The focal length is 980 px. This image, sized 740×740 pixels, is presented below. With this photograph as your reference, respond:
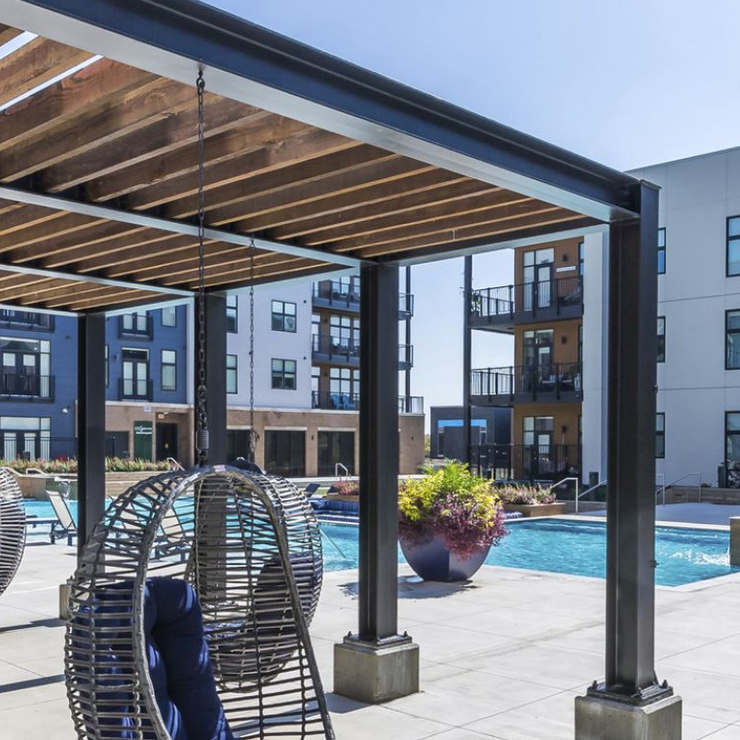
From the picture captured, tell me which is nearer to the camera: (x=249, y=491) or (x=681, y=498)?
(x=249, y=491)

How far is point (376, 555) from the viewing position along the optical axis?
605 centimetres

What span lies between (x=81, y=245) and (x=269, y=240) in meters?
1.40

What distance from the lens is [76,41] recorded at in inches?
120

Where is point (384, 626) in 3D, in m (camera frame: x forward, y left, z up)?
(6.10, -0.09, -1.63)

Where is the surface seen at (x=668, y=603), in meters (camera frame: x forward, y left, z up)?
(9.97, -3.12, -2.43)

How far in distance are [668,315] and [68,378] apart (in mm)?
21423

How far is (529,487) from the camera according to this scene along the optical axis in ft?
77.2

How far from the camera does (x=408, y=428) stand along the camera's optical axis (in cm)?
4045

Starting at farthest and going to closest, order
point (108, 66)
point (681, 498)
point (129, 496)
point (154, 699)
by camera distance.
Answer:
point (681, 498) > point (108, 66) > point (129, 496) > point (154, 699)

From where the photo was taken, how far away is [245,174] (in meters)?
4.71

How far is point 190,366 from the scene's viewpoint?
39168mm

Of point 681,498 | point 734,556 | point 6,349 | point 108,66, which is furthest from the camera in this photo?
point 6,349

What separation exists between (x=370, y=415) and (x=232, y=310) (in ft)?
113

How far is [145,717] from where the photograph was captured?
9.20ft

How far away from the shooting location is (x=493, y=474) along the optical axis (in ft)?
103

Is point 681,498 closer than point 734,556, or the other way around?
point 734,556

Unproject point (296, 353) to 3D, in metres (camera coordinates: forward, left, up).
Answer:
(42.56, 3.14, 0.62)

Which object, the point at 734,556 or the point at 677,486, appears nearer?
the point at 734,556

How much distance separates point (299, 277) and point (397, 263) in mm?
858

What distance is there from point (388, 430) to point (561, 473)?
26.2 metres

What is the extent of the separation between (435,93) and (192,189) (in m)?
1.56

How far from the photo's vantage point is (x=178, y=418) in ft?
123
